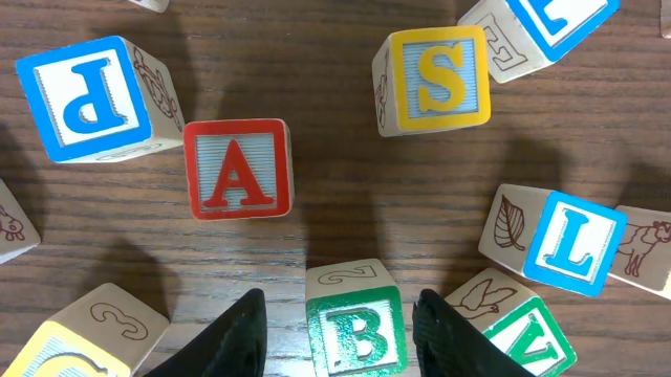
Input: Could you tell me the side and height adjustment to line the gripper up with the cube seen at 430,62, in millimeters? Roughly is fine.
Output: right by 28 millimeters / up by 61 millimeters
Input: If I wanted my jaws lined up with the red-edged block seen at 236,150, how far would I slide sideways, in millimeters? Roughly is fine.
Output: left by 28 millimeters
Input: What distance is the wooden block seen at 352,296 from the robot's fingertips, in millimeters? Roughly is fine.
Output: 13 millimeters
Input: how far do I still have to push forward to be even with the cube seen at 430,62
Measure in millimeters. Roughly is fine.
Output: 37 millimeters
